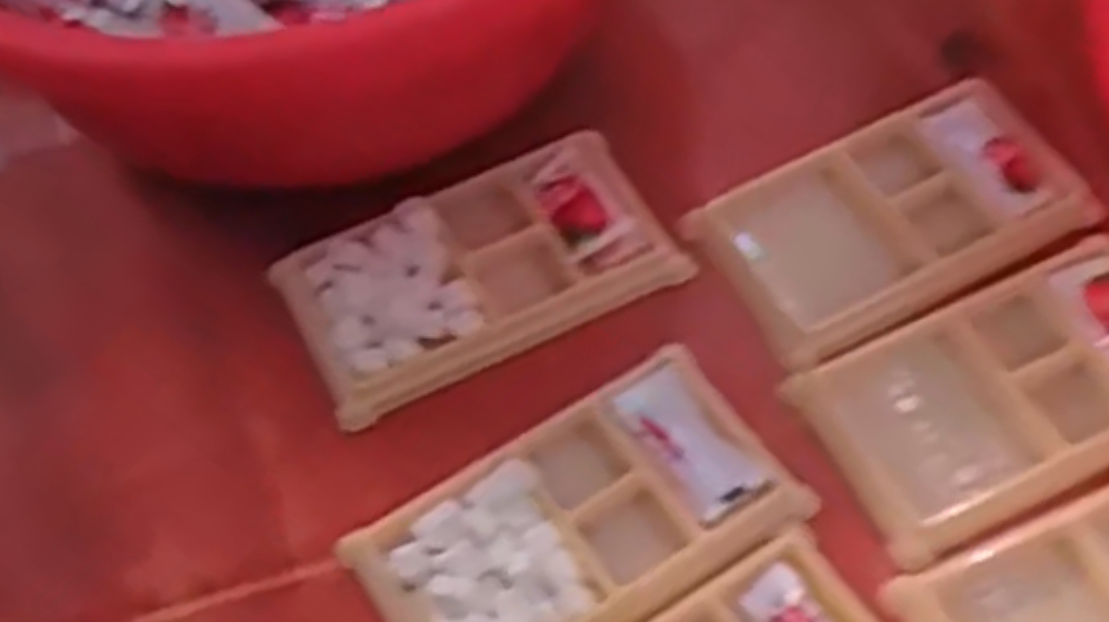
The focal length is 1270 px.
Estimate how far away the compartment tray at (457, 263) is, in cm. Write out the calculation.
Opposite edges: (306, 349), (639, 198)
Real size ≈ 13.4 cm
Size in pixels = sqrt((639 - 306)^2 + (349 - 198)^2) = 366 px
Depth = focal length * real size / size in pixels = 1270 * 13.4 / 366 = 46.5 cm
